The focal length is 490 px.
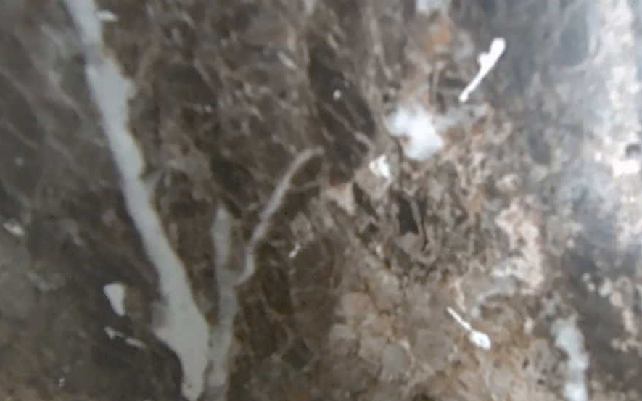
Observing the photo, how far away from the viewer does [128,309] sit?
0.313 feet

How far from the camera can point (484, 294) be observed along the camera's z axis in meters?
0.082

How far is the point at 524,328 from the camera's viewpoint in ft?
0.268

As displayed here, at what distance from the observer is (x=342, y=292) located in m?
0.086

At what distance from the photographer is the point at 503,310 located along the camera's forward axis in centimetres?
8.2

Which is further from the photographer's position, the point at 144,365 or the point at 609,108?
the point at 144,365

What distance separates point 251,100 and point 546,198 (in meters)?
0.050

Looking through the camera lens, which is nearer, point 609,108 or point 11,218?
point 609,108

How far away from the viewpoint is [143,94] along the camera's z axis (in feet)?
0.273

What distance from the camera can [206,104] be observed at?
82 mm

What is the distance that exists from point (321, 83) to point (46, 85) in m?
0.043

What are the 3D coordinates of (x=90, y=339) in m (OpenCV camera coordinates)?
(-0.040, 0.024, 0.099)

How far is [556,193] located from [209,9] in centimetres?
6.0

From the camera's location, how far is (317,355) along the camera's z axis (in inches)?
3.58

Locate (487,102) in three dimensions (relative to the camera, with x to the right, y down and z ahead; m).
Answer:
(0.026, -0.014, 0.073)

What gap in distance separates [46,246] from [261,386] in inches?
1.71

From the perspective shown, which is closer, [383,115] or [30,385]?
[383,115]

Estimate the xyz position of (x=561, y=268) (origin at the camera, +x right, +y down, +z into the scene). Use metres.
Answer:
(0.041, 0.011, 0.077)

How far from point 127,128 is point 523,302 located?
0.233 feet

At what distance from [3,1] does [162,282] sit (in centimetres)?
4.6

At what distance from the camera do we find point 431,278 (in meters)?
0.082
